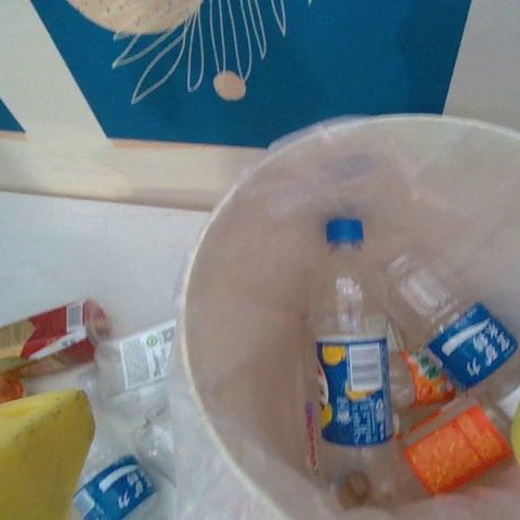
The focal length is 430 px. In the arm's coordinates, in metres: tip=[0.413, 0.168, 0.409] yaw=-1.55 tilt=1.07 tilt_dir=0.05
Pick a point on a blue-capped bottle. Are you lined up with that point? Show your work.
Blue-capped bottle: at (347, 295)
Going straight down, the gripper lands at: (315, 481)
Gap right in the picture: about 0.025 m
Gap up in the picture: about 0.143 m
Picture right, in the arm's axes = (cos(yaw), sin(yaw)) = (cos(-1.55), sin(-1.55)) = (0.021, -1.000)
Picture up, in the arm's axes = (-sin(yaw), cos(yaw)) = (1.000, 0.021)
Move = gap right * picture right + gap up * picture up = 0.025 * (0.021, -1.000) + 0.143 * (1.000, 0.021) = (0.144, -0.022) m
Goal = tip + move = (0.413, 0.168) + (0.144, -0.022) = (0.557, 0.146) m
Distance to move = sqrt(0.144^2 + (-0.022)^2) = 0.146 m
Lined up (within 0.02 m)? 0.146 >= 0.02, so no
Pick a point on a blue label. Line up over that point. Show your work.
Blue label: at (475, 346)
Going straight down, the gripper lands at: (315, 481)
Gap right in the picture: about 0.121 m
Gap up in the picture: about 0.106 m
Picture right, in the arm's axes = (cos(yaw), sin(yaw)) = (cos(-1.55), sin(-1.55)) = (0.021, -1.000)
Picture up, in the arm's axes = (-sin(yaw), cos(yaw)) = (1.000, 0.021)
Move = gap right * picture right + gap up * picture up = 0.121 * (0.021, -1.000) + 0.106 * (1.000, 0.021) = (0.109, -0.119) m
Goal = tip + move = (0.413, 0.168) + (0.109, -0.119) = (0.522, 0.049) m
Distance to move = sqrt(0.109^2 + (-0.119)^2) = 0.161 m
Lined up to begin with (within 0.02 m)? 0.161 >= 0.02, so no
